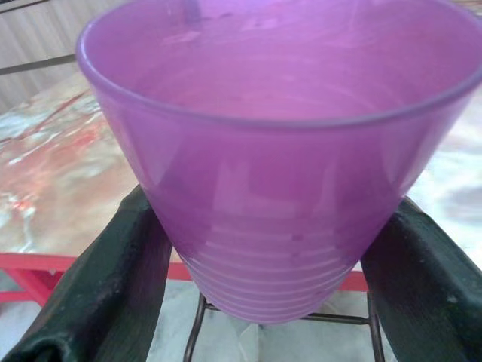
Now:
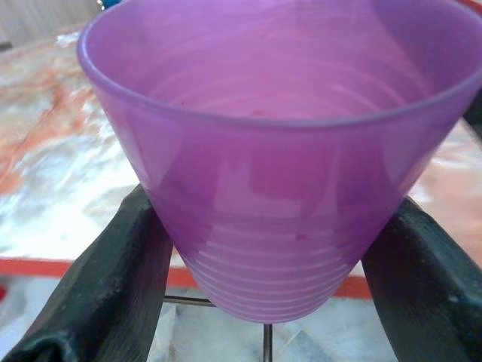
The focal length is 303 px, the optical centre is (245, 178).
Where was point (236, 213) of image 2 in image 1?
moved
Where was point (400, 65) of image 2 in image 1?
moved
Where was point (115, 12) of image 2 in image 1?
moved
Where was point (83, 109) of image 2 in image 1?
hidden
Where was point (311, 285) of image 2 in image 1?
on the gripper
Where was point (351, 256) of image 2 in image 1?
on the gripper
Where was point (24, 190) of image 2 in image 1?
hidden
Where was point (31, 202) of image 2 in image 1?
hidden
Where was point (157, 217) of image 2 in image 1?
on the gripper
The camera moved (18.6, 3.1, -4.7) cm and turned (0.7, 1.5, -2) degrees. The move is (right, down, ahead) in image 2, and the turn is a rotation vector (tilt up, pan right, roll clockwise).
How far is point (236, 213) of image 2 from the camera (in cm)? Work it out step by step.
Same point in image 1: it moved, so can't triangulate
Estimated depth ≈ 5.3 cm
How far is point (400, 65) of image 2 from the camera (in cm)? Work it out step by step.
Same point in image 1: it moved, so can't triangulate
Estimated depth ≈ 6.7 cm
